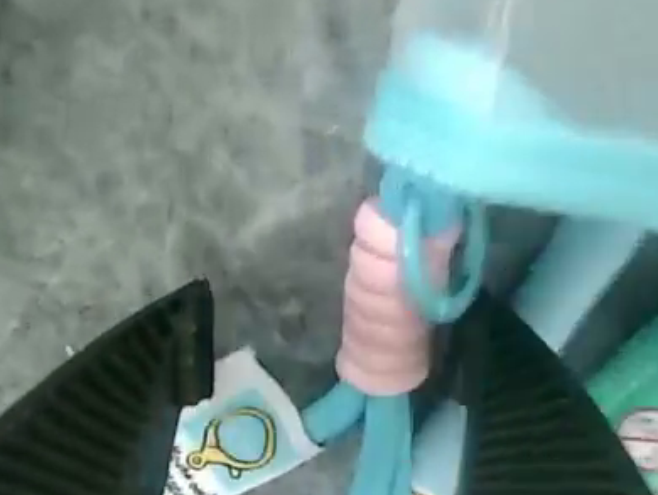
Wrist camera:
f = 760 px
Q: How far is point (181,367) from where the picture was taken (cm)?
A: 11.2 cm or so.
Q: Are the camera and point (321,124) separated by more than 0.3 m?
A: nope
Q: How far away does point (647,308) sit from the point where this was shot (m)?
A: Point (647,308) sits about 0.134 m away.
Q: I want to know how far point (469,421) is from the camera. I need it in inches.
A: Approximately 4.0 in.
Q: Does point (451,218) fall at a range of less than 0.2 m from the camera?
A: yep
